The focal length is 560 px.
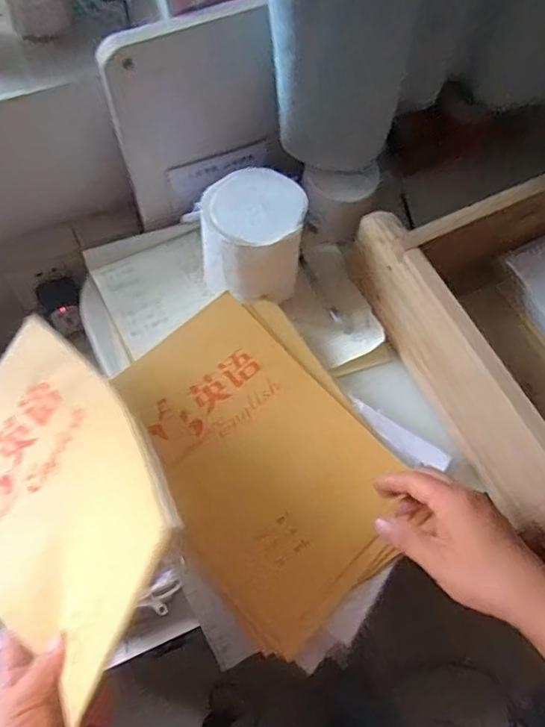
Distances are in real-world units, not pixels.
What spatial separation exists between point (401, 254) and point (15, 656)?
0.429 meters

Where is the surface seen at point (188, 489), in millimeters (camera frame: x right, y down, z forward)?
(-70, 105, 473)

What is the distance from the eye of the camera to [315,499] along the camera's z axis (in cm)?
48.1

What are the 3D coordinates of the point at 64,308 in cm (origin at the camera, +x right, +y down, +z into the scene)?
(-24.3, -6.4, 65.9)

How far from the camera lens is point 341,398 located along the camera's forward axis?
0.522m

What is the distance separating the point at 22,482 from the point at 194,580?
0.501 feet

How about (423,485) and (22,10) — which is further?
(22,10)

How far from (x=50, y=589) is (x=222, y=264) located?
30.0 cm

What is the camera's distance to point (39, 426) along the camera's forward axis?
432 millimetres

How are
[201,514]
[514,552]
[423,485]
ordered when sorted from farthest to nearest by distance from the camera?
[201,514] → [423,485] → [514,552]

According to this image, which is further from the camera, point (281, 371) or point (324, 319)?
point (324, 319)

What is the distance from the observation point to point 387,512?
48.0cm

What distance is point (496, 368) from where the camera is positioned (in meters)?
0.443

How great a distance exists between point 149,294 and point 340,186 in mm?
229

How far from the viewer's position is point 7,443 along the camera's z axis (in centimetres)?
43.8

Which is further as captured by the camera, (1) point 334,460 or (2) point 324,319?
(2) point 324,319

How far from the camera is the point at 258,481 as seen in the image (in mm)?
483

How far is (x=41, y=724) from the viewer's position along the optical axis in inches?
14.22

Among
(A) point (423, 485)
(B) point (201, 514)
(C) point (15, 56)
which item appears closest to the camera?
(A) point (423, 485)

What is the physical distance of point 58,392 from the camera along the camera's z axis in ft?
1.415

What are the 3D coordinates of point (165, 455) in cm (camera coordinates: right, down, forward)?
(-9.2, 7.9, 48.4)

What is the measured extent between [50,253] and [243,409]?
31.4 centimetres

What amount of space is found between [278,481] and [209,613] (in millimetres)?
117
